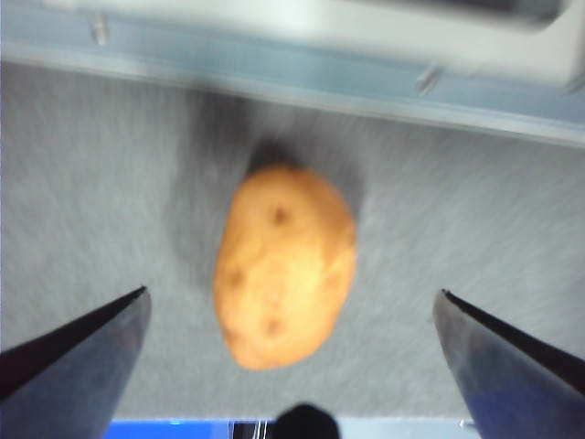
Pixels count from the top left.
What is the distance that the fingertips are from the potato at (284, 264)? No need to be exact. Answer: 3 cm.
